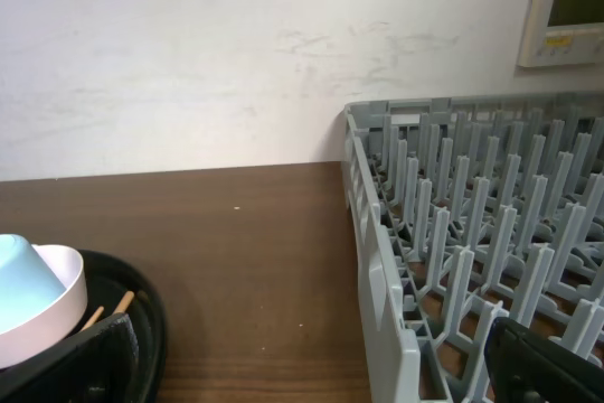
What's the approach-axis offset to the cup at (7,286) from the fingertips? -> approximately 15.7 centimeters
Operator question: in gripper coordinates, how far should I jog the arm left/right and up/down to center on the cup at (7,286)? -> 23.7 centimeters to the left, 10.9 centimeters down
